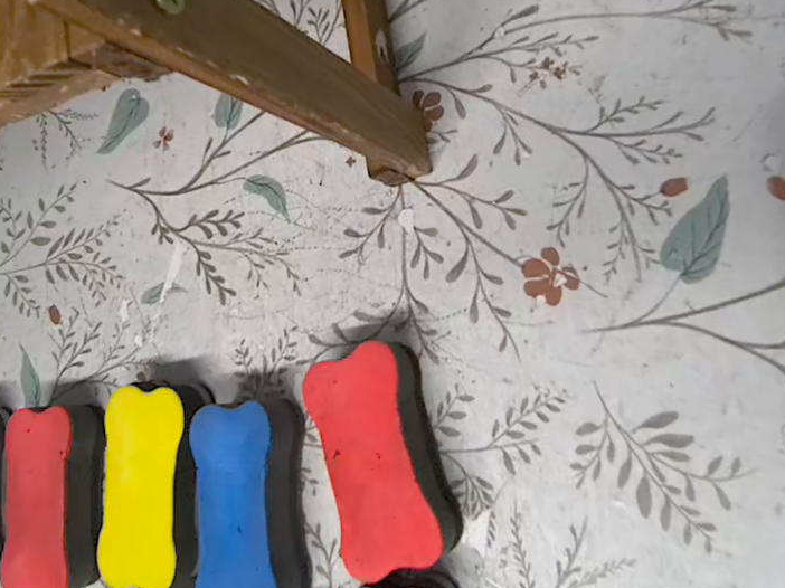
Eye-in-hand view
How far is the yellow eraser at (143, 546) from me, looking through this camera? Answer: Roughly 29.1 cm from the viewpoint.
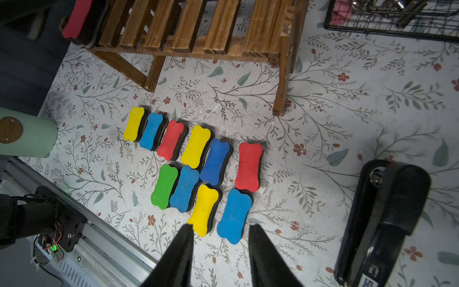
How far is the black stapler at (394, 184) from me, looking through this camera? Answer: Roughly 16.6 cm from the viewpoint.
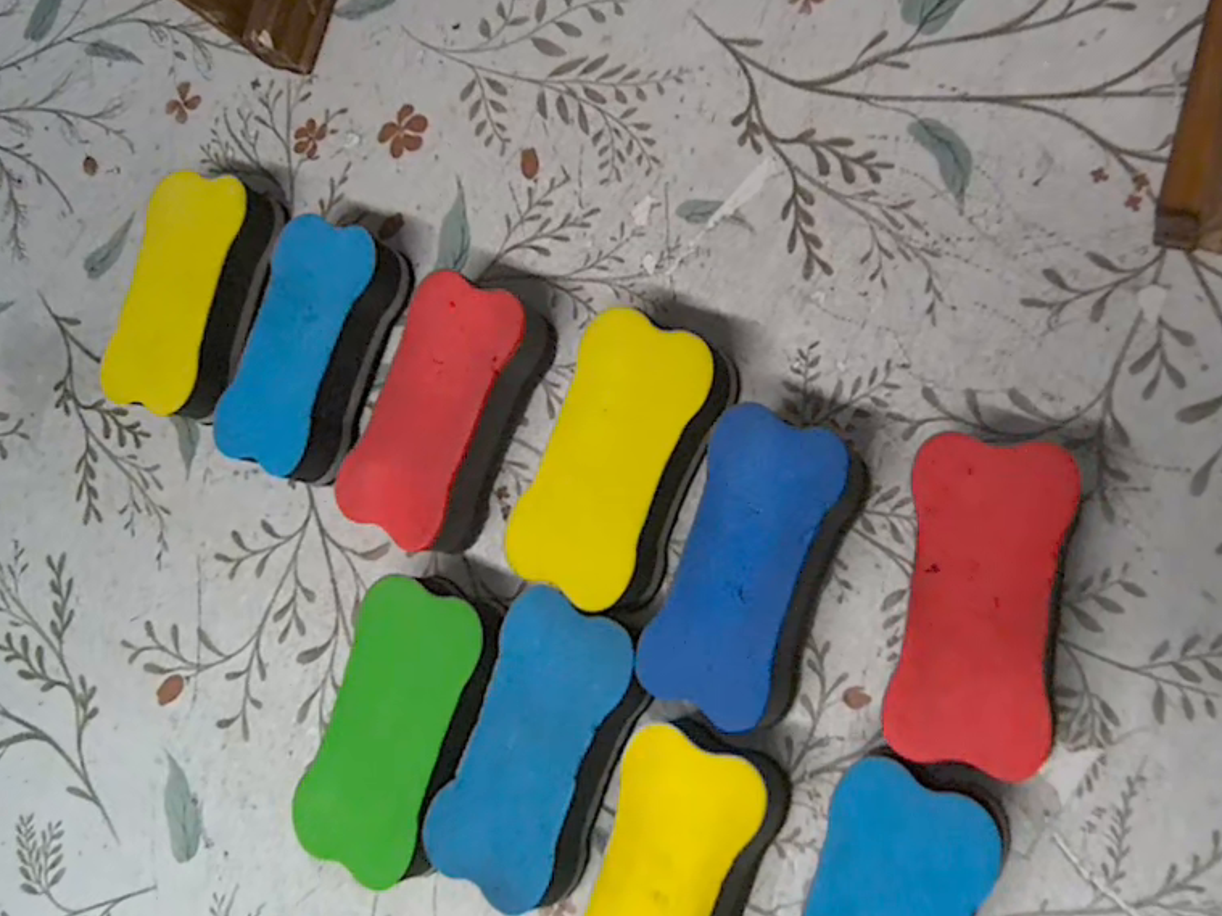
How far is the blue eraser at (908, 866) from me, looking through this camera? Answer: Roughly 24.1 cm from the viewpoint.
